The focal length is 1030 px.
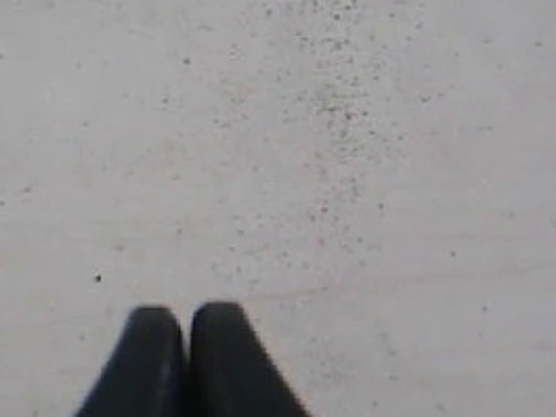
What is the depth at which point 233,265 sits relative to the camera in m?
0.22

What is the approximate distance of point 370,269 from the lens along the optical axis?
0.714 feet

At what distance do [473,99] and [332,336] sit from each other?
5.9 centimetres

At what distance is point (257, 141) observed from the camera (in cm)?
22.7

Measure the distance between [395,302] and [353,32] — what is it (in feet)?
0.20

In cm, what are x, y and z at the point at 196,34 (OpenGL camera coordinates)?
(-1.9, 4.0, -23.4)

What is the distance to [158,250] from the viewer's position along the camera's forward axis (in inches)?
8.74

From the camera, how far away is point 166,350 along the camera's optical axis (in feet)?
0.34

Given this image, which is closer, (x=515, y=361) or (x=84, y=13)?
(x=515, y=361)

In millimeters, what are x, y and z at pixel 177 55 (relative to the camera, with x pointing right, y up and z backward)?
(-23, 35, -233)

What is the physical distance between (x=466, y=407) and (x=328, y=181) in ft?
0.17

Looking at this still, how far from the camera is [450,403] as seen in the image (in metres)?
0.21

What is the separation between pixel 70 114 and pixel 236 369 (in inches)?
5.61

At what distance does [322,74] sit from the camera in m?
0.23

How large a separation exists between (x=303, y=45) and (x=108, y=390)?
147 millimetres

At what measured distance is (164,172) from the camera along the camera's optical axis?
226 mm

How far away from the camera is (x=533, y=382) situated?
21.0 cm

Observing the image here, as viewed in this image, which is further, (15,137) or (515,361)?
(15,137)

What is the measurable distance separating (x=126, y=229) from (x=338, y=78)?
5.7cm

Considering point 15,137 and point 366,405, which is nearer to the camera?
point 366,405

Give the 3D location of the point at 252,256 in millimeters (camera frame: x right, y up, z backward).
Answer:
(-5, -10, -220)
